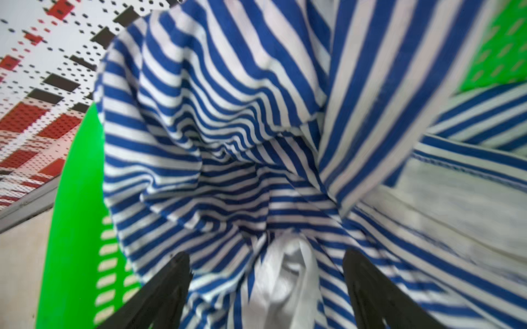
The Euclidean distance from the gripper fingertips to the striped cloth located at (266, 105) is 0.074 meters.
